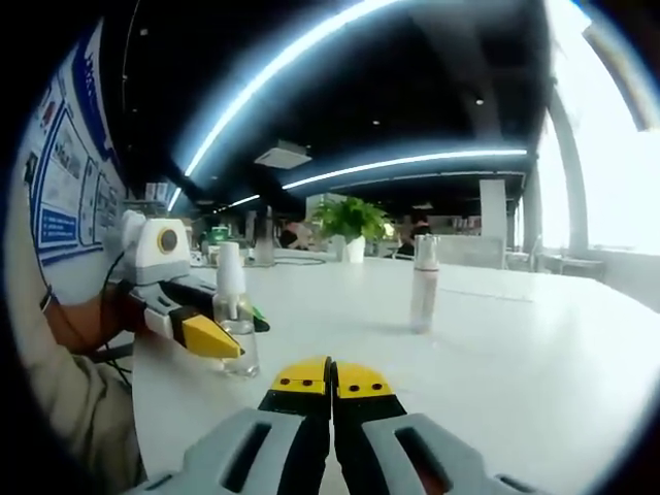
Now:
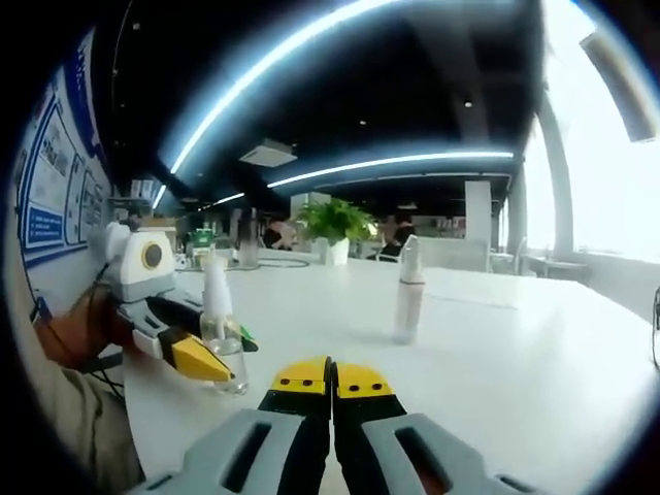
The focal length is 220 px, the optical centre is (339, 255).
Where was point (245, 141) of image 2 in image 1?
[259, 144]
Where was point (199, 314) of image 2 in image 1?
[212, 295]
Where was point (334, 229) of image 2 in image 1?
[350, 226]
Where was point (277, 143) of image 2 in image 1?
[291, 145]
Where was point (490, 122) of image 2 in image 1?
[502, 119]
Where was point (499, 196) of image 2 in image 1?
[514, 195]
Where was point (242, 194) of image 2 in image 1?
[258, 196]
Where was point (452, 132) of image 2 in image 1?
[464, 131]
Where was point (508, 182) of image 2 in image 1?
[523, 180]
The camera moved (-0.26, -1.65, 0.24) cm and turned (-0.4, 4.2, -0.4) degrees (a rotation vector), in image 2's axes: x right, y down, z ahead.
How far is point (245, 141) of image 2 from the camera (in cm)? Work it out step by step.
Same point in image 1: (259, 144)
Lens distortion: too large to triangulate
Depth ~ 327.8 cm
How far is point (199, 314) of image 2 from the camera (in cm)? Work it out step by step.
Same point in image 1: (212, 295)
Lens distortion: too large to triangulate
Depth ~ 17.6 cm
